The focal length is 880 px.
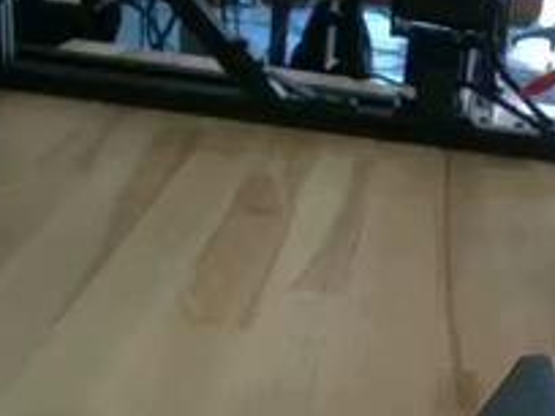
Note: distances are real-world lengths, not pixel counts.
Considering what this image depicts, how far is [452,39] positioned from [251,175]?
0.21 m

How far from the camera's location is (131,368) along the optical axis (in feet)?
1.36

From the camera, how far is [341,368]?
1.376ft

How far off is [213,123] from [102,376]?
1.196 ft

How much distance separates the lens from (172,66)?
82.0 cm

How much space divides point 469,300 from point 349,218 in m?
0.12

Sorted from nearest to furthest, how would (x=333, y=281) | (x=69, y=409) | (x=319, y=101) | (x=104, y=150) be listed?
(x=69, y=409) → (x=333, y=281) → (x=104, y=150) → (x=319, y=101)

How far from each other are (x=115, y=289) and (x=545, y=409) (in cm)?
41.1

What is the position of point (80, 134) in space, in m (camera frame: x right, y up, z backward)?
(-0.136, 0.052, -0.696)

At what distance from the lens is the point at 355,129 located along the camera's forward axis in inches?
29.36

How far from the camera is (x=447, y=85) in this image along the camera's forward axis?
734 mm

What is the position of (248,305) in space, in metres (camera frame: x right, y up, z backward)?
(-0.013, -0.050, -0.472)

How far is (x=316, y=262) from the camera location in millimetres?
521

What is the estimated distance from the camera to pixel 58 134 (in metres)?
0.69

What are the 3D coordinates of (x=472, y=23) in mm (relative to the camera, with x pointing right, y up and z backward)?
(154, 148, -697)

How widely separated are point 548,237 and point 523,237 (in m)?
0.02

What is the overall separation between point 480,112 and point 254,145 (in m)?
0.20

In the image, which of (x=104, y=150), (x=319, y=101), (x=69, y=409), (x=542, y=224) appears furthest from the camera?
(x=319, y=101)

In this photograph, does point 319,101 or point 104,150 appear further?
point 319,101

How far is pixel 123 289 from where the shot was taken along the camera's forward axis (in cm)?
48.2

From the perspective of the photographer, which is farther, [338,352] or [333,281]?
[333,281]

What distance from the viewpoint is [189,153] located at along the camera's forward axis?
677 millimetres

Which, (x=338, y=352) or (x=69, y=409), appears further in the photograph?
(x=338, y=352)
